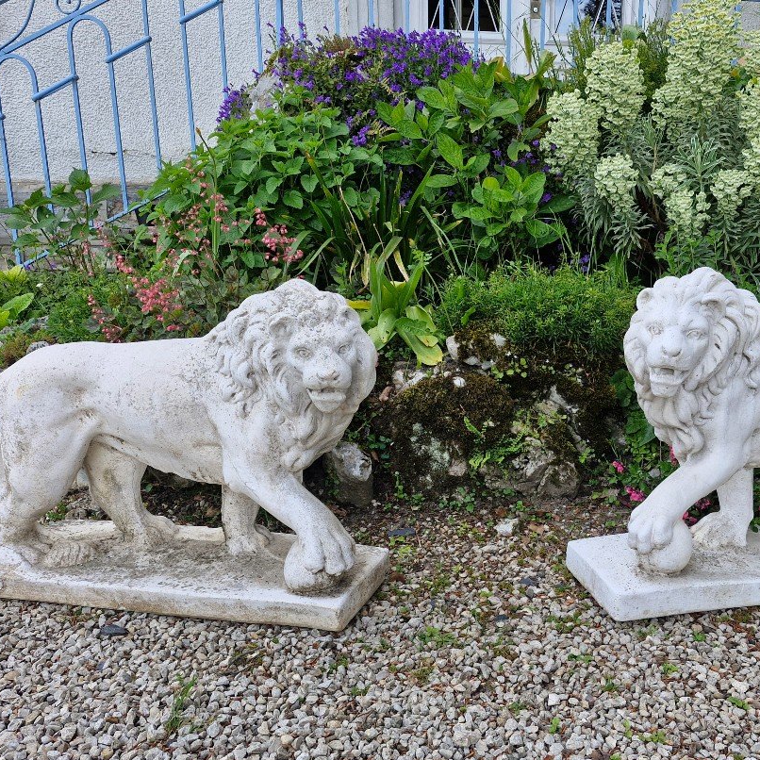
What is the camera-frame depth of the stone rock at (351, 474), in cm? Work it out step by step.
Edges: (342, 441), (361, 507)
Actual size across the line of sight ~ 29.1 cm
Apparent size = sqrt((361 - 342)**2 + (507 - 441)**2) = 69 px
Focal length ~ 790 px
Distance from the camera = focal length * actual size / apparent size = 790 * 29.1 / 69 = 333.2 cm
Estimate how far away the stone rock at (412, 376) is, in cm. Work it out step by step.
Edges: (391, 375), (428, 375)
Actual size across the line of sight ~ 15.8 cm
Apparent size = 428 - 391 = 37 px
Distance from the camera = focal length * actual size / apparent size = 790 * 15.8 / 37 = 337.4 cm
